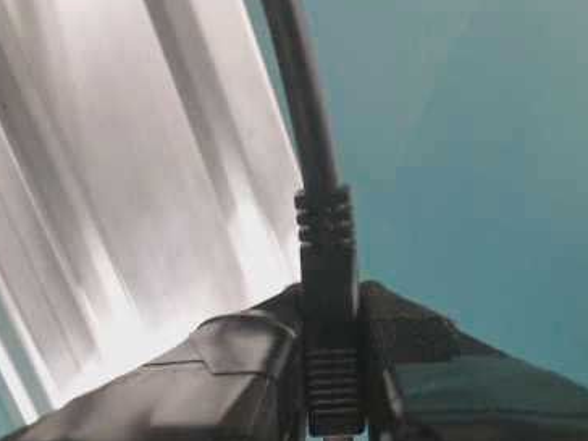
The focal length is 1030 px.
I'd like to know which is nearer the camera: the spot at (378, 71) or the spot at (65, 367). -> the spot at (65, 367)
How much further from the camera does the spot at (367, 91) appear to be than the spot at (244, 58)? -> 0.053m
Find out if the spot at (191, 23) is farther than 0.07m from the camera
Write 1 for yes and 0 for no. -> 1
